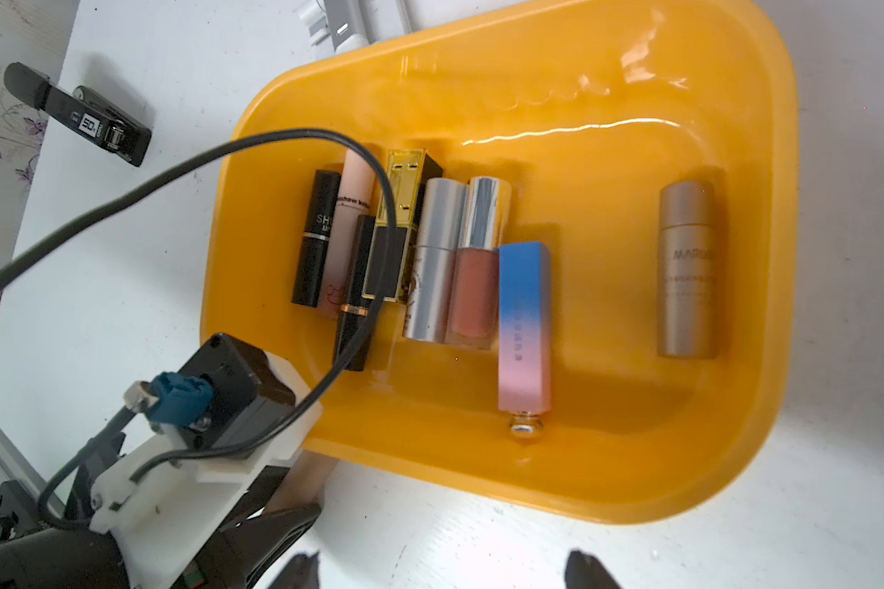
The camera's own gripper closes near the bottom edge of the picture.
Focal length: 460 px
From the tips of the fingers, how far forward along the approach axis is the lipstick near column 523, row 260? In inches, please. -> 5.1 in
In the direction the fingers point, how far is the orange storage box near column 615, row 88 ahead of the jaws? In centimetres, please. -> 15.1 cm
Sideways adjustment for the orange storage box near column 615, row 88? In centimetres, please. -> right: 7.5 cm
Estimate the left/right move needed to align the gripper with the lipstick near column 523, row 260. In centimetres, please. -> right: 3.8 cm
